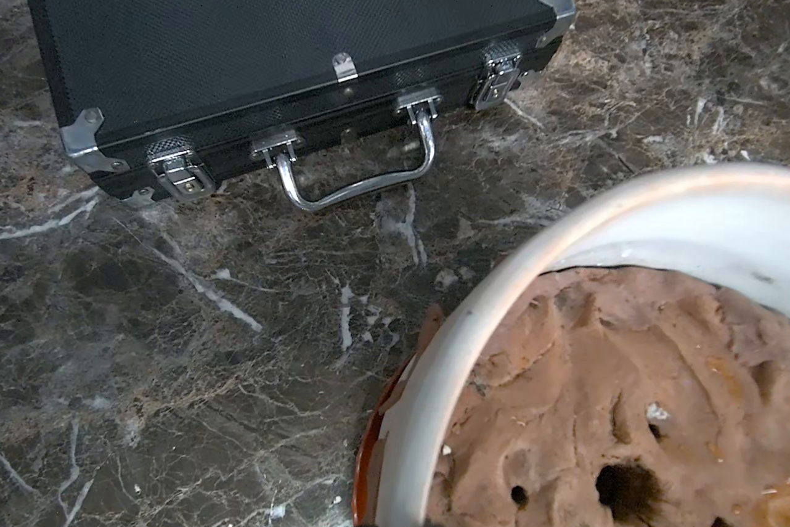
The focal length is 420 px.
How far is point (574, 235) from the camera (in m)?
0.100
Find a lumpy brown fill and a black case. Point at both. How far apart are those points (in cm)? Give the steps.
Lumpy brown fill: pixel (654, 505), depth ≈ 13.4 cm
Black case: pixel (219, 61), depth ≈ 22.3 cm
Difference across the image ≈ 25.7 cm
Depth difference = 22.3 - 13.4 = 8.9 cm
Distance = √(difference across the image² + depth difference²) = √(25.7² + 8.9²) = 27.2 cm
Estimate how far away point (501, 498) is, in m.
0.125
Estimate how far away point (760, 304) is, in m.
0.145
